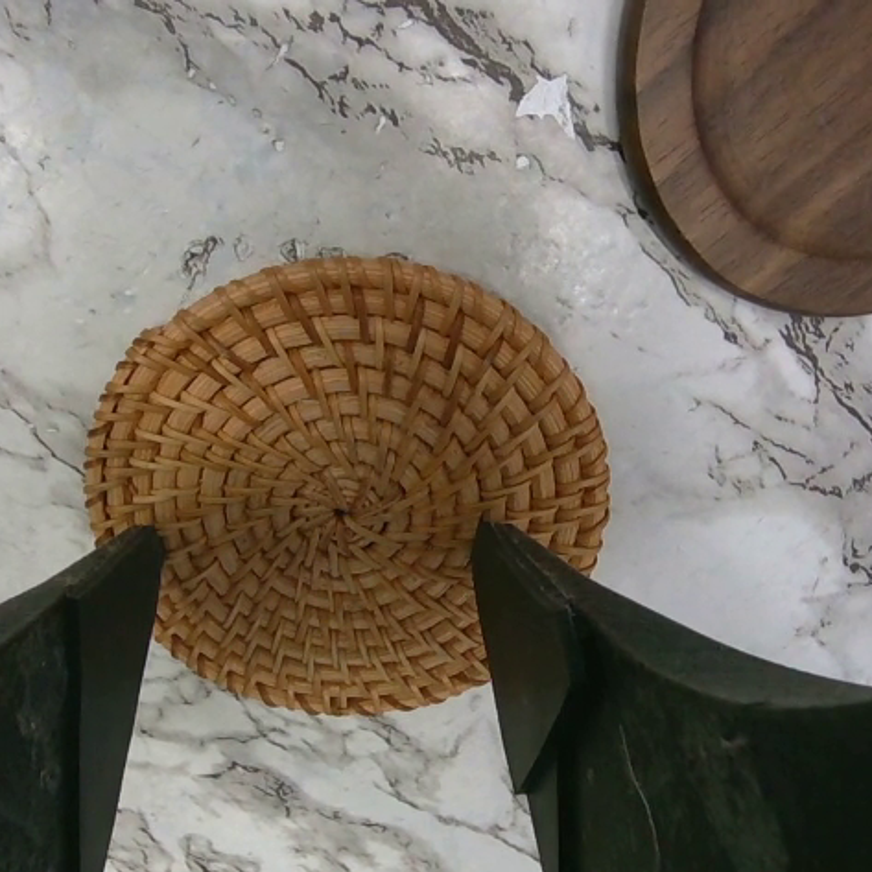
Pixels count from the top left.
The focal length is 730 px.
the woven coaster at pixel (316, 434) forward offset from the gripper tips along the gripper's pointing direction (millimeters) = 9
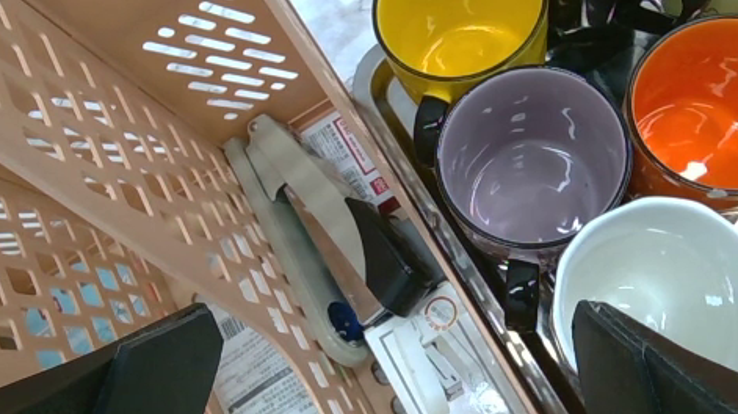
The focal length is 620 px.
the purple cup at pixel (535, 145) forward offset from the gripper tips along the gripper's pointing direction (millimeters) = 185
